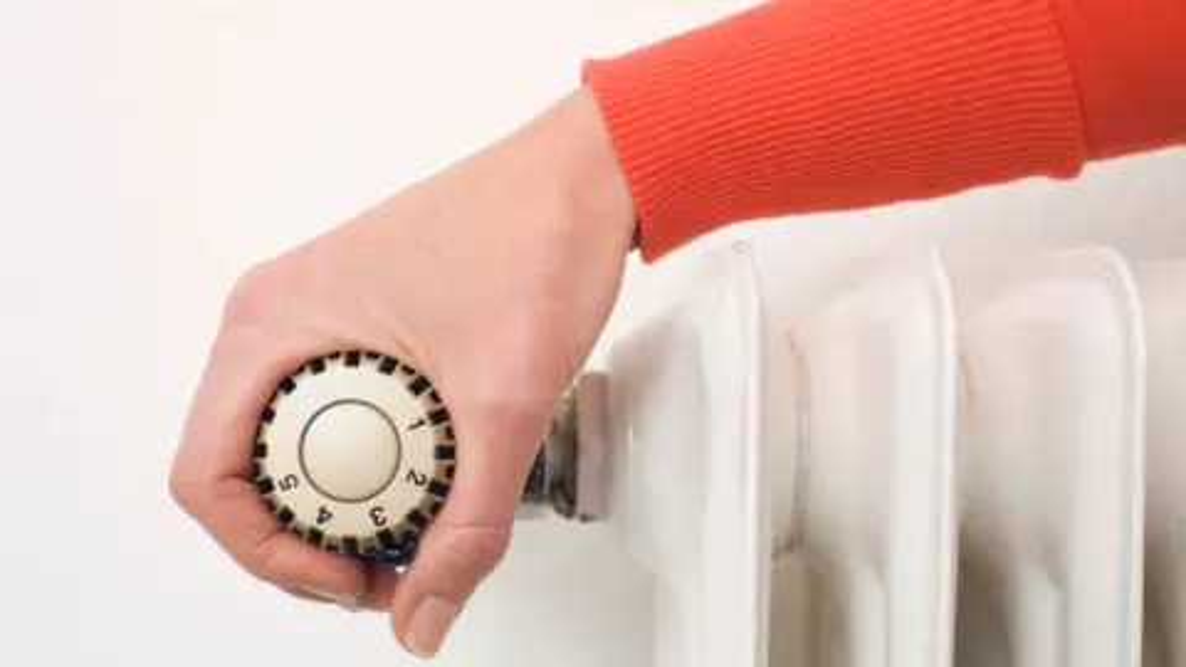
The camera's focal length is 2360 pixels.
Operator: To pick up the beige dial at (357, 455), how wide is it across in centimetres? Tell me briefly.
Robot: Roughly 4.9 cm.
